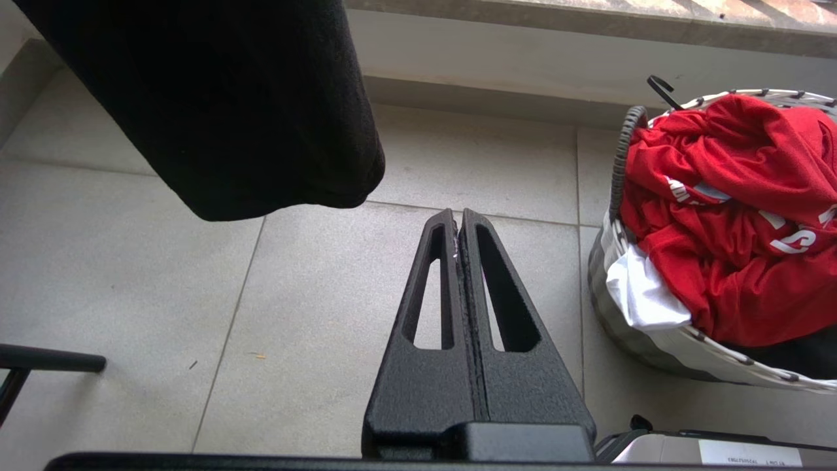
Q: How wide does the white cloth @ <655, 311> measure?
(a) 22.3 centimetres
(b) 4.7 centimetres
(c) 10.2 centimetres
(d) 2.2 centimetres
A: b
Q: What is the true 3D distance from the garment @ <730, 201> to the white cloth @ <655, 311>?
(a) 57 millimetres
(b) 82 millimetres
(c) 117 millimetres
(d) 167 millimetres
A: c
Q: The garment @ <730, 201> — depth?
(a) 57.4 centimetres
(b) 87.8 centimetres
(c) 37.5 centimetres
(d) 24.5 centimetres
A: c
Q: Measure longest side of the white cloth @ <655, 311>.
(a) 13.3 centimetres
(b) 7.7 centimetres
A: b
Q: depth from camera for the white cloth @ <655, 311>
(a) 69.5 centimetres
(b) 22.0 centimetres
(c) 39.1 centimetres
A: c
